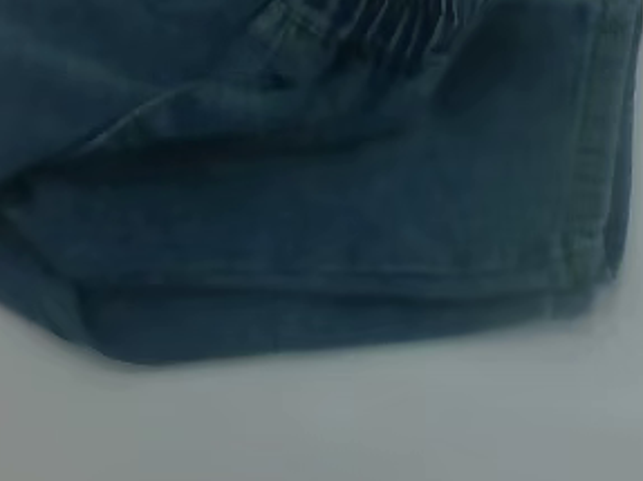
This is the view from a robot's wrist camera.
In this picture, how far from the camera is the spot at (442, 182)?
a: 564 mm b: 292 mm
a
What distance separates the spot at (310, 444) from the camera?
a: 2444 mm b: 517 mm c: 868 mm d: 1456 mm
b
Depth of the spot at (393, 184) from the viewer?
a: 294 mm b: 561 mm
b
